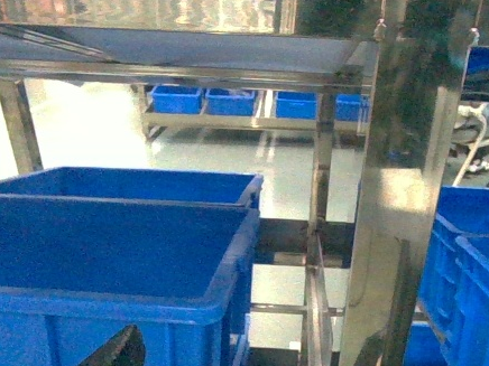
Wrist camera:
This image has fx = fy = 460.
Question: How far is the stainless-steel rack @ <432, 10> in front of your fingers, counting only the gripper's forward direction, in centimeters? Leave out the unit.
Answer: 11.2

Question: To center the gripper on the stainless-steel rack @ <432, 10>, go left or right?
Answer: right

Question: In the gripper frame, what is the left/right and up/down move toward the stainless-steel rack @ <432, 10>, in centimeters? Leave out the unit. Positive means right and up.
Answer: [4.3, 5.9]

